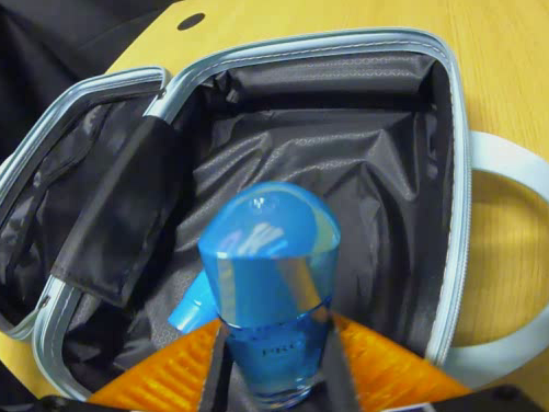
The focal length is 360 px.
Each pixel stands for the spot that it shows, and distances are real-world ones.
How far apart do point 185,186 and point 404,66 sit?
215 millimetres

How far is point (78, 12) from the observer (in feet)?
2.021

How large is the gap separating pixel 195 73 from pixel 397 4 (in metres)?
0.299

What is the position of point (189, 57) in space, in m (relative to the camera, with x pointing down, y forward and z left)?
(-0.247, 0.466, 0.127)

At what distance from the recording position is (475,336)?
0.187 metres

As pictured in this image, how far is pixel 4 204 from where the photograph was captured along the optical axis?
33.8cm

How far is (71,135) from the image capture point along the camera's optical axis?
38.1 centimetres

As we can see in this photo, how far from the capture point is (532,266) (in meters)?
0.191

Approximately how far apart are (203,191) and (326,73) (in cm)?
15.6

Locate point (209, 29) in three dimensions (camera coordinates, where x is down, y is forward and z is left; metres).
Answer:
(-0.320, 0.492, 0.105)

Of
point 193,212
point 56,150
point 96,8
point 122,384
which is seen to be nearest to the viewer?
point 122,384

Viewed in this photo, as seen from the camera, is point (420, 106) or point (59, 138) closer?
point (420, 106)

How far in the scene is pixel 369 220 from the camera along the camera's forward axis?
0.249 m

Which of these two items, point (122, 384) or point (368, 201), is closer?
point (122, 384)

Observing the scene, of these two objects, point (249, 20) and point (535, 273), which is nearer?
point (535, 273)

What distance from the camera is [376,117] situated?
0.904 ft

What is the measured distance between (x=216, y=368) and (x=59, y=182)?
13.26 inches

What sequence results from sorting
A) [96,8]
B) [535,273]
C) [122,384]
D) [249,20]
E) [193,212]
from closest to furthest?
[122,384] < [535,273] < [193,212] < [249,20] < [96,8]

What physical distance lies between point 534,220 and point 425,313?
0.432ft

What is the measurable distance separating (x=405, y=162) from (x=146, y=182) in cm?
20.4

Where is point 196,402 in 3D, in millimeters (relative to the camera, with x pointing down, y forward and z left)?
(65, 85, 22)

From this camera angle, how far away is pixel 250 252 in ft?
0.314

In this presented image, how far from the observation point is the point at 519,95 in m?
0.252
